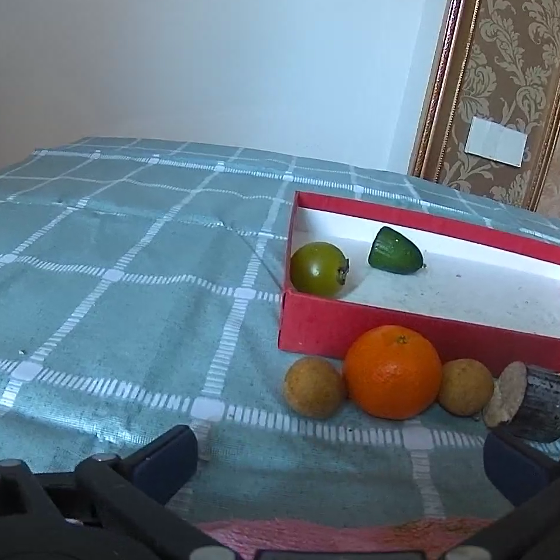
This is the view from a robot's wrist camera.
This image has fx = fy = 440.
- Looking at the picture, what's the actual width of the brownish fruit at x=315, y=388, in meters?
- 0.026m
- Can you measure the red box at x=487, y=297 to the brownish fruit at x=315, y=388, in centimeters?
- 20.6cm
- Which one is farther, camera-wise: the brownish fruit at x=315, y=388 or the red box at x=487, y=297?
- the red box
